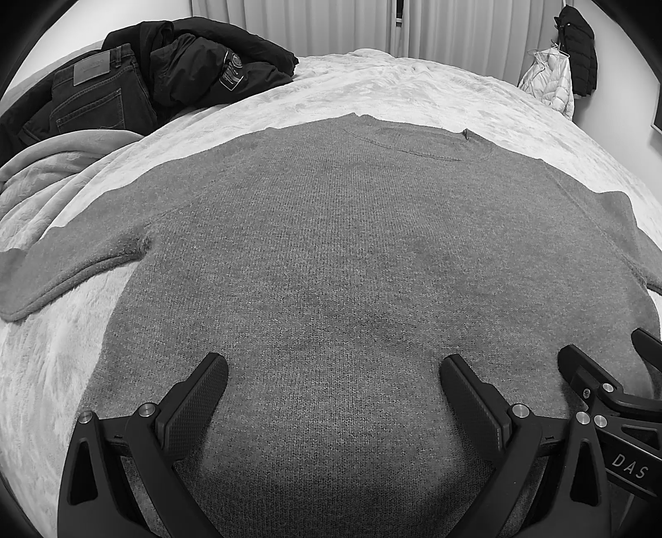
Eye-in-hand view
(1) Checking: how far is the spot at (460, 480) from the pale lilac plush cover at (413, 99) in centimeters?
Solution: ~45.1 centimetres.
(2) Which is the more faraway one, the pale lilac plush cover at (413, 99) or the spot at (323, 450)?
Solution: The pale lilac plush cover at (413, 99).
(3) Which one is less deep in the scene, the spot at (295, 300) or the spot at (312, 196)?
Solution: The spot at (295, 300).
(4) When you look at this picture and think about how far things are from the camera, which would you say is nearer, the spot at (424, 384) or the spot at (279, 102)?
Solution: The spot at (424, 384).
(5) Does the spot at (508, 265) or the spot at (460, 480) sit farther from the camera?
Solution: The spot at (508, 265).
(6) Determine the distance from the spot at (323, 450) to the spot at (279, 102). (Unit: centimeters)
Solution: ~44.3 centimetres.
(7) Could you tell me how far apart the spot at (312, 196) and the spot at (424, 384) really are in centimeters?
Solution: ~12.2 centimetres.
